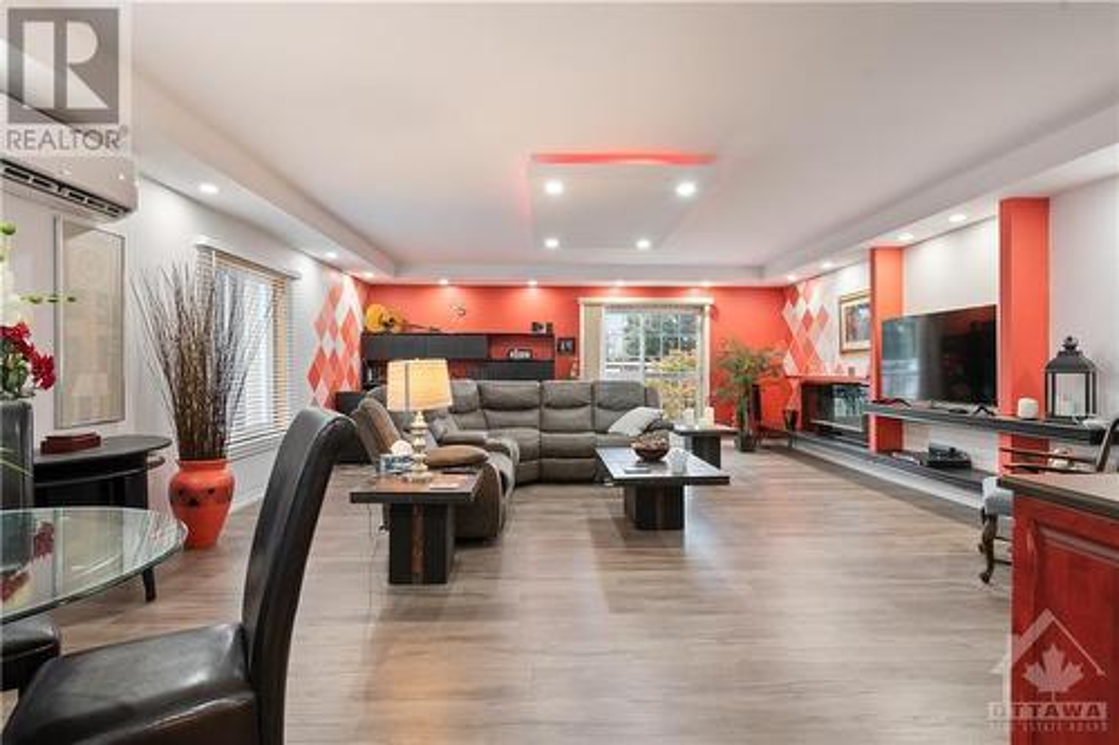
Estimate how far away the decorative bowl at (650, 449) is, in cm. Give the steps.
Opposite edges: (631, 446), (669, 446)
Physical size ≈ 28.4 cm
Size in the image = 669 - 631 = 38 px
Focal length ≈ 630 px
Distance from the camera = focal length × physical size / size in the image = 630 × 28.4 / 38 = 470.8 cm
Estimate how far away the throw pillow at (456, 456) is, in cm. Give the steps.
Opposite edges: (425, 457), (488, 454)
Physical size ≈ 39.4 cm
Size in the image = √((488 - 425)² + (457 - 454)²) = 63 px
Distance from the camera = focal length × physical size / size in the image = 630 × 39.4 / 63 = 394.0 cm
